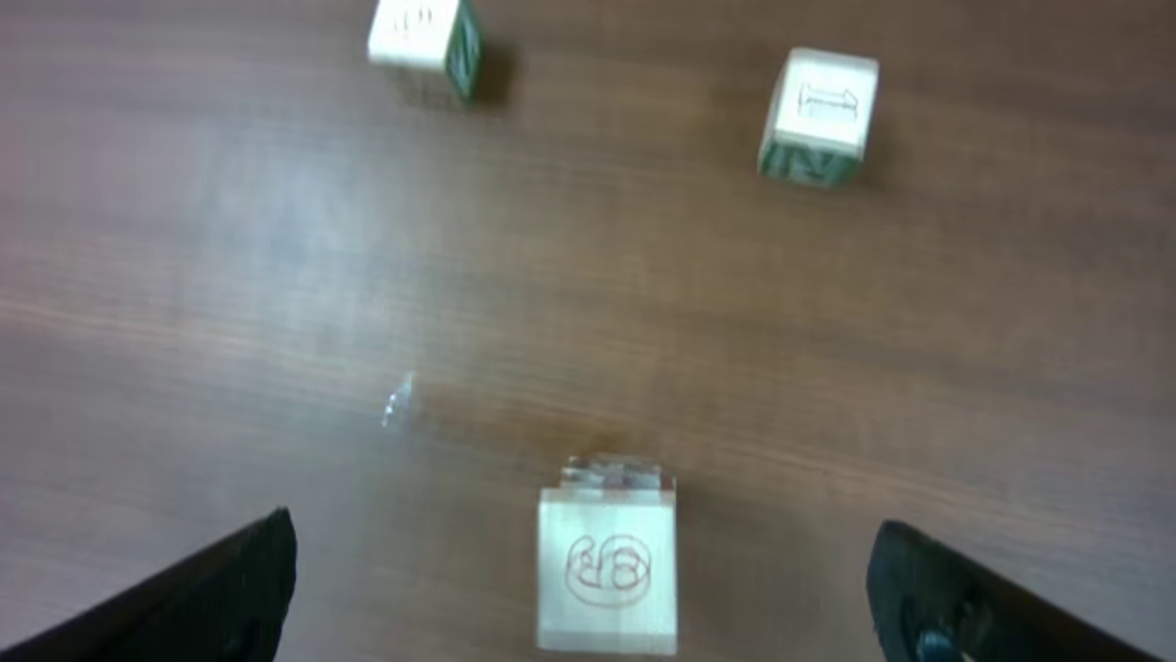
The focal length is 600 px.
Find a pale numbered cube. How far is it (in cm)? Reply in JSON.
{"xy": [607, 526], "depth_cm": 12.7}
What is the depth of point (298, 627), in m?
0.220
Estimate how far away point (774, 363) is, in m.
0.216
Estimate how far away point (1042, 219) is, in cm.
21.4
